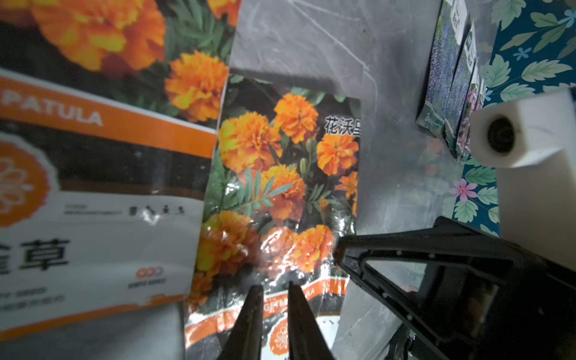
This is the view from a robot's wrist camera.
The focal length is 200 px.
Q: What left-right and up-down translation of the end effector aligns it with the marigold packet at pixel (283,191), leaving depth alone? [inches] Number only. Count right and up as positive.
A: [0.1, 1.4]
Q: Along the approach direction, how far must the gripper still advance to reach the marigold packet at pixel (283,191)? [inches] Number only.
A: 1.1
